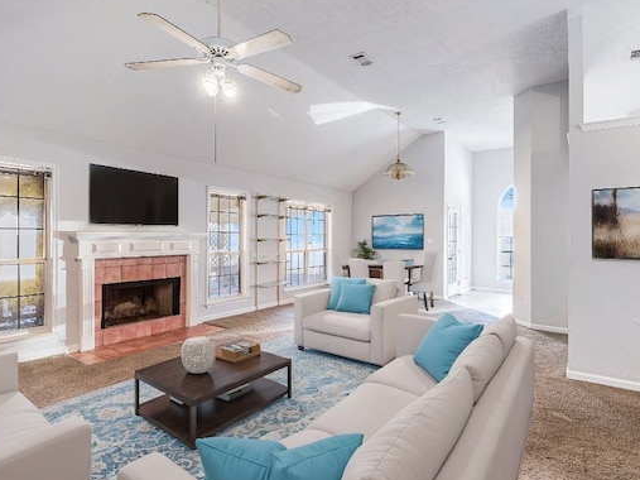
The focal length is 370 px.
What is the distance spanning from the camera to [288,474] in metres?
0.95

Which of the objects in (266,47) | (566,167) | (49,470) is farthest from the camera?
(566,167)

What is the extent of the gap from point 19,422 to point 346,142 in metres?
6.33

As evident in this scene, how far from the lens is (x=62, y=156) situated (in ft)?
13.6

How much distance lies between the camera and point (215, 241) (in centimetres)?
617

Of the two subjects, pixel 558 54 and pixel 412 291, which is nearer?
pixel 558 54

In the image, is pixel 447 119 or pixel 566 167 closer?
pixel 566 167

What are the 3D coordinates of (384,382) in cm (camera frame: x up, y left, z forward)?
(-93, -42, 245)

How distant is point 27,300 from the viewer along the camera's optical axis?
4.09 metres

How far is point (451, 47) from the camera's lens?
13.7ft

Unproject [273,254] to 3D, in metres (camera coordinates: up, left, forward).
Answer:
(-0.28, 0.91, 7.15)

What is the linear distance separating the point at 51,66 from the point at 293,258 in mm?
5333

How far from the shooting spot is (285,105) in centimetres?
528

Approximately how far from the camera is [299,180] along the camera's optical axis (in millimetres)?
7627

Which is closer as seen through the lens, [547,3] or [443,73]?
[547,3]

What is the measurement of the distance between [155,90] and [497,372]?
4.26 metres

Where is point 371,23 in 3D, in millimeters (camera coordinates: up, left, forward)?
(2147, -508, 3642)

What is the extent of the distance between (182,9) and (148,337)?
154 inches

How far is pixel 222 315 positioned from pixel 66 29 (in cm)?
431

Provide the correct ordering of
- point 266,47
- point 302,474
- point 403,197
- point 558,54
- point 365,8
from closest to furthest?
point 302,474
point 266,47
point 365,8
point 558,54
point 403,197

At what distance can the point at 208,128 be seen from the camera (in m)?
5.06

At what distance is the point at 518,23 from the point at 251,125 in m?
3.44

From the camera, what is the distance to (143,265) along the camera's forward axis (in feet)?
16.1
